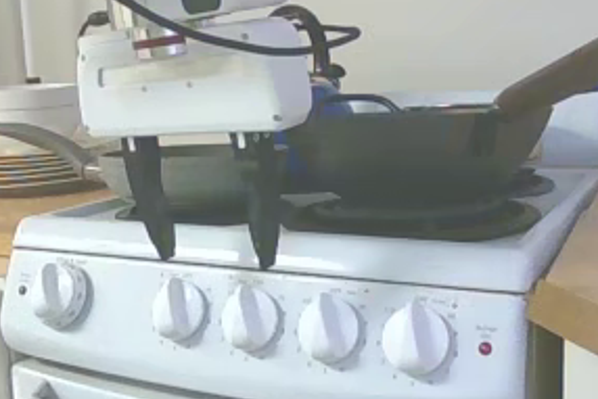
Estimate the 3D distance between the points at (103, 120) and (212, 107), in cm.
11.2
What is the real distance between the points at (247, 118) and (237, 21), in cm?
6.4
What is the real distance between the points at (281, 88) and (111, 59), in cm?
15.5
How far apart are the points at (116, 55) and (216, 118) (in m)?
0.10
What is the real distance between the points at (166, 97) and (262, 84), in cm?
8.8
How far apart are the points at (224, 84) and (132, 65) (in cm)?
8.9
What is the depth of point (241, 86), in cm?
54.5
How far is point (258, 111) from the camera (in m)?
0.54
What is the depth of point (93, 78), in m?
0.63
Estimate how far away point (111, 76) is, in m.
0.62
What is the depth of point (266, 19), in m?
0.53
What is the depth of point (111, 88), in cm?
62.0
